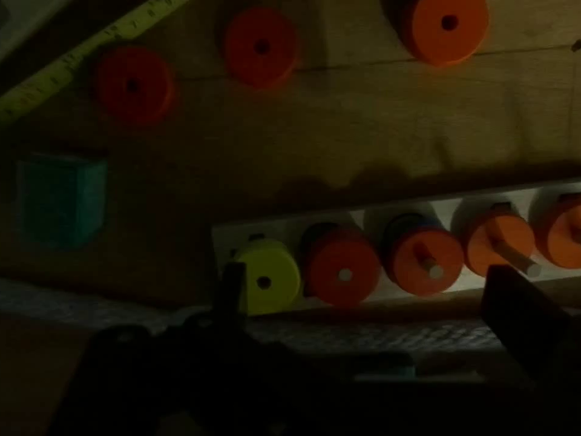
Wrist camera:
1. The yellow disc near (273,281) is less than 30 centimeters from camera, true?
Yes.
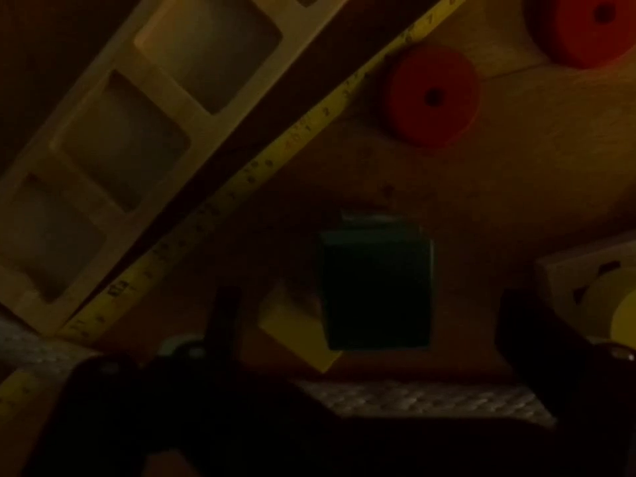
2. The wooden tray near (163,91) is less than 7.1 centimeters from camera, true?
No.
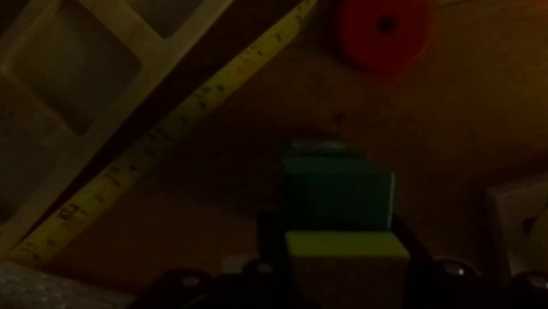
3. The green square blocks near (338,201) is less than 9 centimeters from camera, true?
No.
